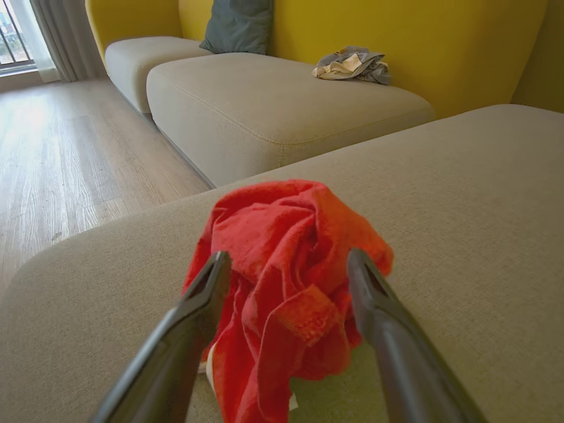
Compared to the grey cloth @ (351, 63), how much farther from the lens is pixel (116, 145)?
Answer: 615 mm
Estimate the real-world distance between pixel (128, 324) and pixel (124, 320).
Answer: 5 mm
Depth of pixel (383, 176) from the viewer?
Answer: 387 mm
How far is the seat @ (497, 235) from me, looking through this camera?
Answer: 284 mm
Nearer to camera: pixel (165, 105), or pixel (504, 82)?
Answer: pixel (504, 82)
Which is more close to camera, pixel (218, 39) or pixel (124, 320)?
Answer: pixel (124, 320)
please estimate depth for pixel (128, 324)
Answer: 232 mm
